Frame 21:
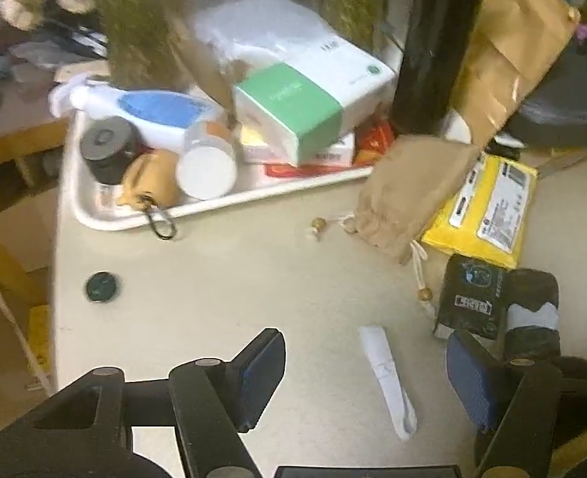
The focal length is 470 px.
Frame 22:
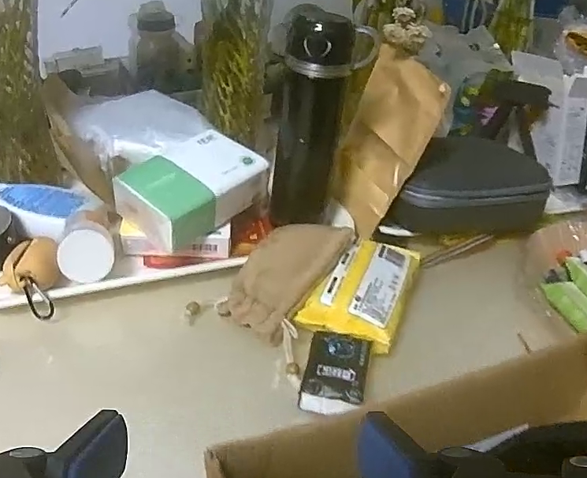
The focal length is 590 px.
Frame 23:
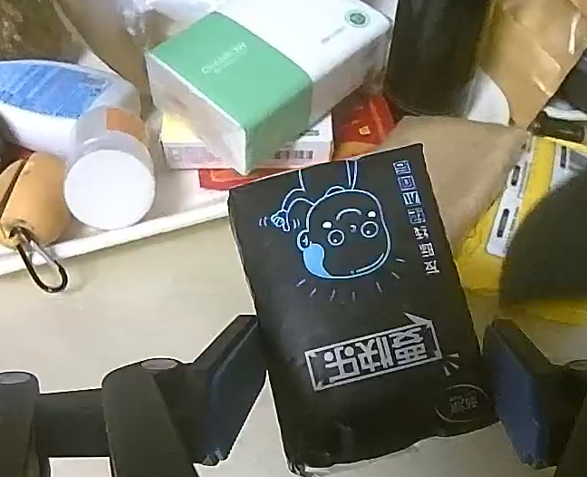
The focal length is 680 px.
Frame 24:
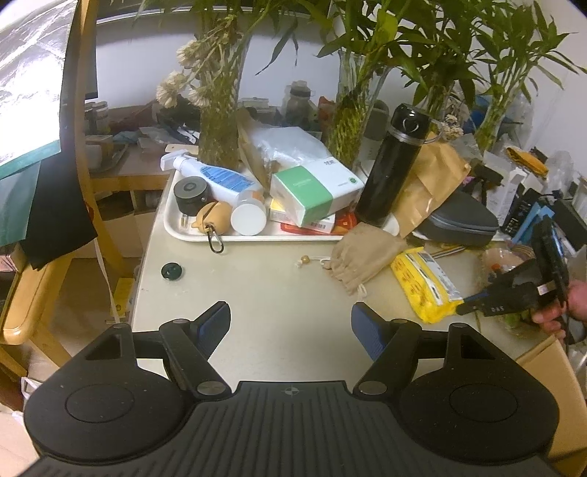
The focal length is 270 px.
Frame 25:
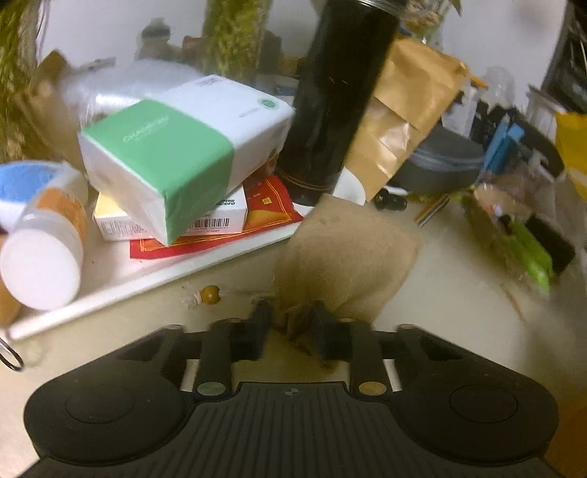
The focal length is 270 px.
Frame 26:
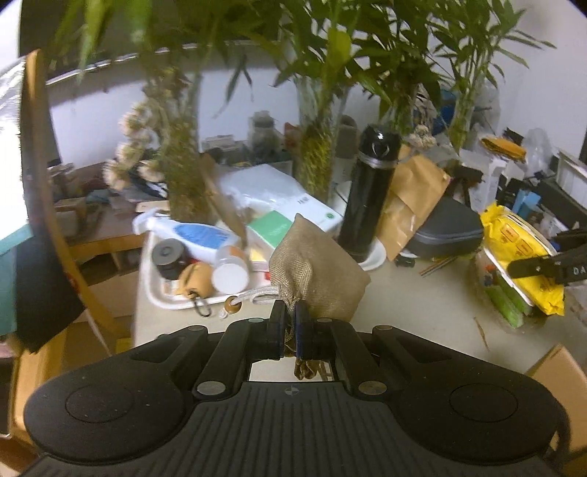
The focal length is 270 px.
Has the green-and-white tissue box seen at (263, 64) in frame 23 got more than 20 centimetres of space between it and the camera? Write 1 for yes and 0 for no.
1
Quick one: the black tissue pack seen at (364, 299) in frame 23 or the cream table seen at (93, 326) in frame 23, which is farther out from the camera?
the cream table
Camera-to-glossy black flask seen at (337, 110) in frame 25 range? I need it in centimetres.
19.7 centimetres
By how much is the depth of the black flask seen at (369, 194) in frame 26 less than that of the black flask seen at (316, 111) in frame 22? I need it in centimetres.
14.7 centimetres
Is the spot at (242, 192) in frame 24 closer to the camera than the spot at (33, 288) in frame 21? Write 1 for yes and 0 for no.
1
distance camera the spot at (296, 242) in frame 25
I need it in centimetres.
15.8 centimetres
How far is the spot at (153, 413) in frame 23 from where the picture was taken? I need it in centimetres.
9.1 centimetres
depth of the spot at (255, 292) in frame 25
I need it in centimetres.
17.6 centimetres
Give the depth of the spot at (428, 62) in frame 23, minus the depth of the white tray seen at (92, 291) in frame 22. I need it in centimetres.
-8.2 centimetres
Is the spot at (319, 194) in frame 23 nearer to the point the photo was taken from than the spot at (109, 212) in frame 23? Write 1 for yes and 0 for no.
1
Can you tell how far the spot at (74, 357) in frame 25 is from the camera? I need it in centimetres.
11.1 centimetres
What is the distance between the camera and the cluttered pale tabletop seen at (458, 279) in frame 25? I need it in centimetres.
24.5 centimetres
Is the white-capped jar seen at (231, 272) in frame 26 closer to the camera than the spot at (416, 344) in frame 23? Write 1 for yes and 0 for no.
0
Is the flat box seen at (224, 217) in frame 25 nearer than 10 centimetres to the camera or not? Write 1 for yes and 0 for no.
0
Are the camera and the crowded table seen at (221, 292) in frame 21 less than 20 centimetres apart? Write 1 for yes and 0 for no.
0
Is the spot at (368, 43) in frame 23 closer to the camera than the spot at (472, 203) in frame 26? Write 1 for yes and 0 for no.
1
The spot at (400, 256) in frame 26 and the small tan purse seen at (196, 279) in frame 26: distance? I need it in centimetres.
36.4 centimetres
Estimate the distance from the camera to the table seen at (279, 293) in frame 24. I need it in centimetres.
36.8 centimetres
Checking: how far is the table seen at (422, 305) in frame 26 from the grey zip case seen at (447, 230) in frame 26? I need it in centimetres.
15.2 centimetres
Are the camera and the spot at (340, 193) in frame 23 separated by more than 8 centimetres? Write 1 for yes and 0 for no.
1
